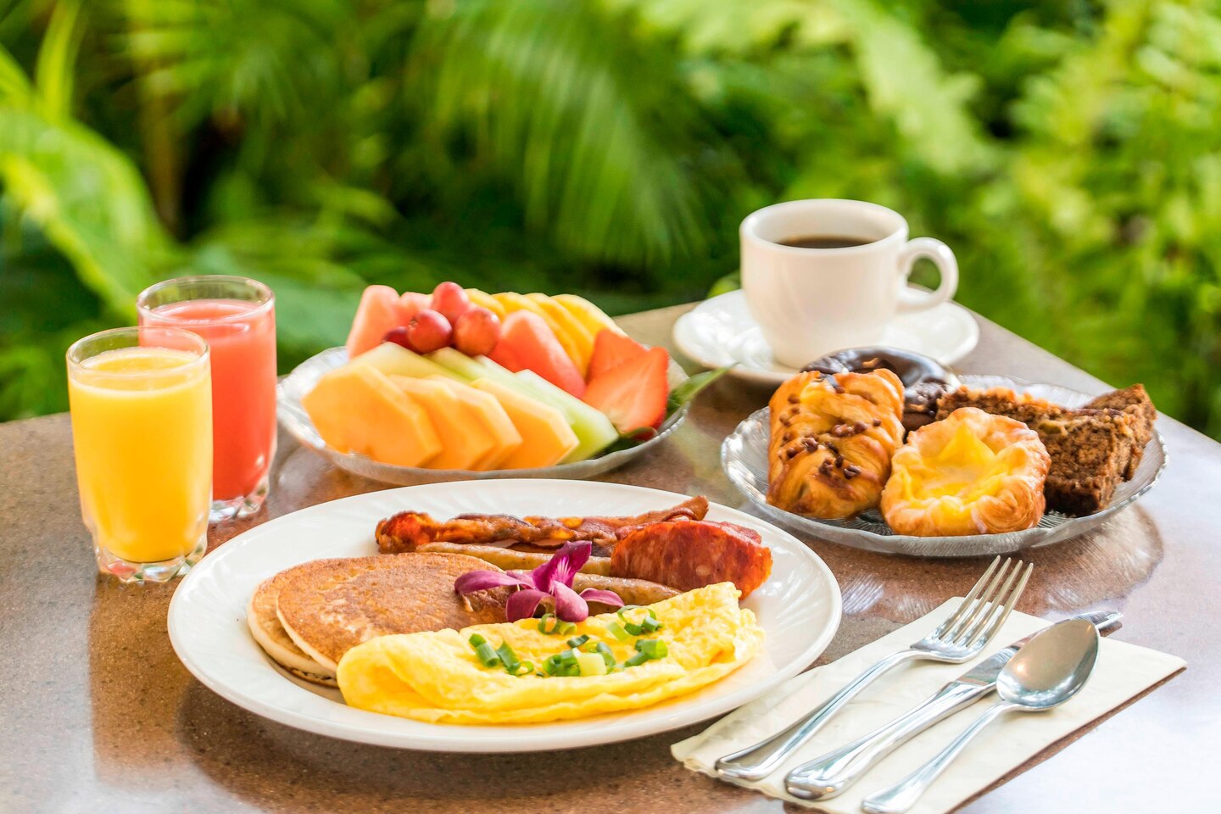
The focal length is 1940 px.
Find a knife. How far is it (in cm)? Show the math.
Pixel: (911, 722)
Edges: (791, 794), (1116, 610)
Apparent span = √((1116 - 791)² + (794 - 610)²) = 373 px
Actual span ≈ 13.5 cm
Depth = focal length · actual span / apparent span = 1940 · 13.5 / 373 = 70.2 cm
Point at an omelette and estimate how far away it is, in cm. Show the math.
Pixel: (535, 696)
Edges: (341, 688), (762, 638)
Apparent span = √((762 - 341)² + (688 - 638)²) = 424 px
Actual span ≈ 15.6 cm
Depth = focal length · actual span / apparent span = 1940 · 15.6 / 424 = 71.4 cm
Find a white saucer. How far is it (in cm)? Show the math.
Pixel: (755, 359)
Edges: (674, 339), (977, 335)
Apparent span = √((977 - 674)² + (339 - 335)²) = 303 px
Actual span ≈ 17.7 cm
Depth = focal length · actual span / apparent span = 1940 · 17.7 / 303 = 113.3 cm
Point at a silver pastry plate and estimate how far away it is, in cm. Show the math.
Pixel: (874, 526)
Edges: (743, 493), (1160, 475)
Apparent span = √((1160 - 743)² + (493 - 475)²) = 417 px
Actual span ≈ 18.9 cm
Depth = focal length · actual span / apparent span = 1940 · 18.9 / 417 = 87.9 cm
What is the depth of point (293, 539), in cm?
83.4
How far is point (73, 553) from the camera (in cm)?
88.6
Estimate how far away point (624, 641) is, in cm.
74.1
